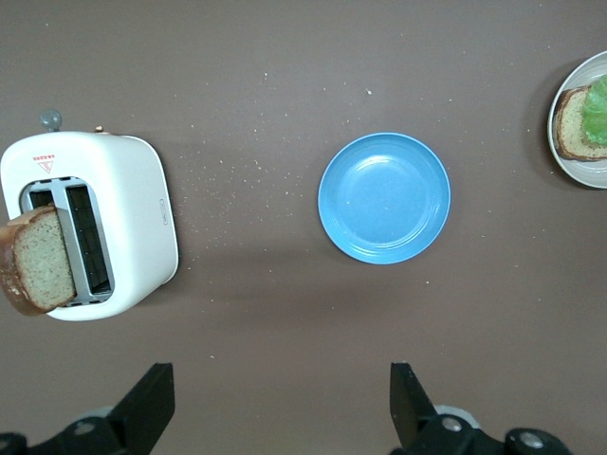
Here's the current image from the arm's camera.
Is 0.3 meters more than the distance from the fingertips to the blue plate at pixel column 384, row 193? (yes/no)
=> No.
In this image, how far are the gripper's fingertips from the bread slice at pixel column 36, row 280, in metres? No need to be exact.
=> 0.34
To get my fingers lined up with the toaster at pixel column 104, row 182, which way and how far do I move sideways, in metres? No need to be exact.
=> left by 0.22
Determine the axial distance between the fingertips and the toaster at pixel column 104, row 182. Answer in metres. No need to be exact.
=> 0.25
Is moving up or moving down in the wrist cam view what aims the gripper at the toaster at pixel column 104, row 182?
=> up
